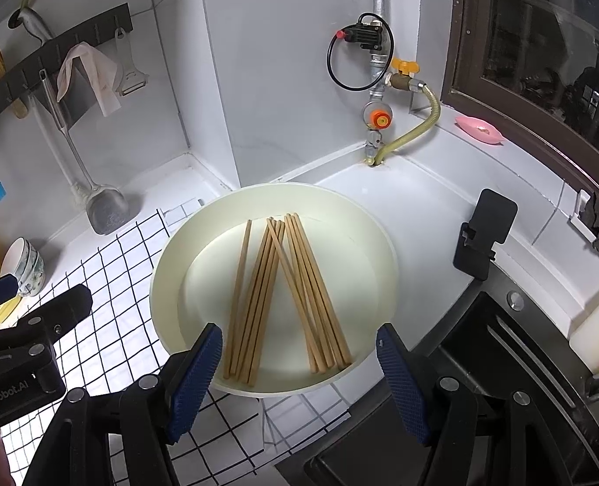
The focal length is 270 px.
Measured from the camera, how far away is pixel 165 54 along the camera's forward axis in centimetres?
39.8

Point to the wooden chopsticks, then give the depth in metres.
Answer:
(295, 296), 0.320 metres

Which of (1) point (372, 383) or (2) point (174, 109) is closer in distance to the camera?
(1) point (372, 383)

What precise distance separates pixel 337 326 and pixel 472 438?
25.2cm

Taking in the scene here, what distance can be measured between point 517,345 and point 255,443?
0.40 meters

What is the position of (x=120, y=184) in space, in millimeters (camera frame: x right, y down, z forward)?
(-406, -142, 507)

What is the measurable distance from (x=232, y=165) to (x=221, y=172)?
0.07 m

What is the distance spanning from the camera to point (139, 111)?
1.457 feet

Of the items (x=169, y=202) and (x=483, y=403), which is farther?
(x=169, y=202)

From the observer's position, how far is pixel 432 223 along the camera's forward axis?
434 millimetres

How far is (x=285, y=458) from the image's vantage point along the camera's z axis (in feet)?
0.71

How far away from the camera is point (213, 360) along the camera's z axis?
0.317 ft

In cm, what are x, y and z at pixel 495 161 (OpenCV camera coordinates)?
(31.8, -14.1, 33.9)

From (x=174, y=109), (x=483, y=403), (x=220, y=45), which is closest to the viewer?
(x=483, y=403)

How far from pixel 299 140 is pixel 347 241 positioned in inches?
7.73

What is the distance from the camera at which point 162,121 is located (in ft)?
1.62

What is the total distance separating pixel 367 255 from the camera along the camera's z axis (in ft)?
1.17

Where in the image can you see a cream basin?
(368, 234)

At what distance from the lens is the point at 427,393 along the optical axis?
6.5 centimetres
